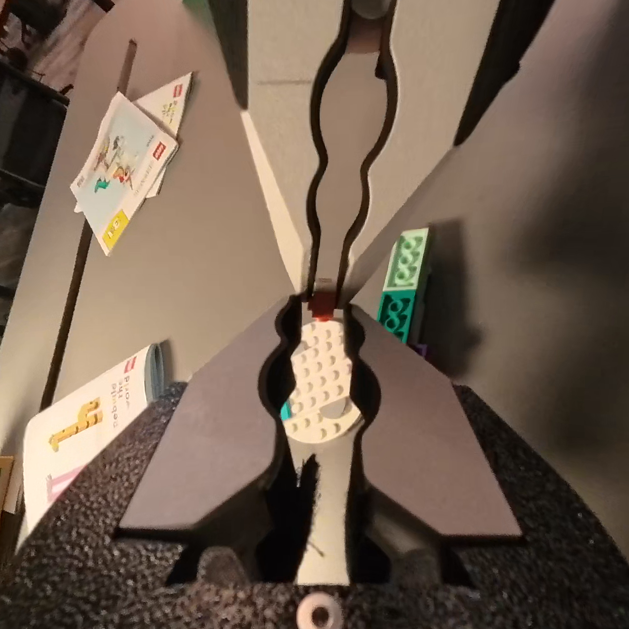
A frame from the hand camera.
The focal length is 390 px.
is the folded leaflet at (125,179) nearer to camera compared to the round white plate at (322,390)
Nope

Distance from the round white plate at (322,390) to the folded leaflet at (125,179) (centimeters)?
Approximately 33.8 cm

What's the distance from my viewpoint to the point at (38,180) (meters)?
Approximately 1.809 m

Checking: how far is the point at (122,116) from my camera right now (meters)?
Approximately 0.444 m

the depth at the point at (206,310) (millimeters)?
Approximately 275 mm

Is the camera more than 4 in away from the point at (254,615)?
Nope

